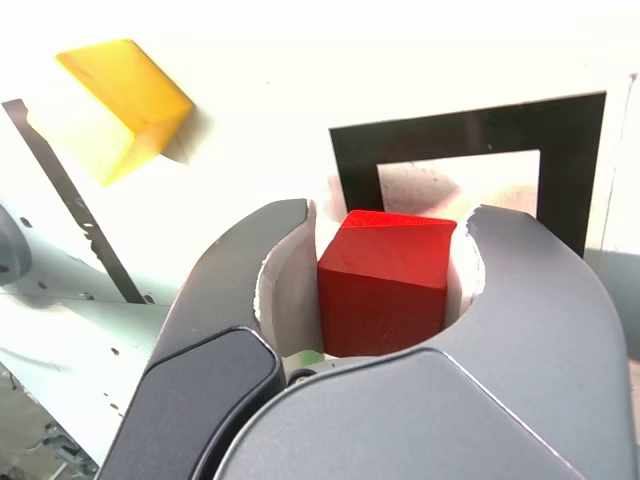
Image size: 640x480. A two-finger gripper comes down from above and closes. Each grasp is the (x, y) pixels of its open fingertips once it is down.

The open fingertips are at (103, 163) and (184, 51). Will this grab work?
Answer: Yes

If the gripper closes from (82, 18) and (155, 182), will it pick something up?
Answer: Yes

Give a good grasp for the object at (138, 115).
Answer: [[126, 2], [129, 183]]

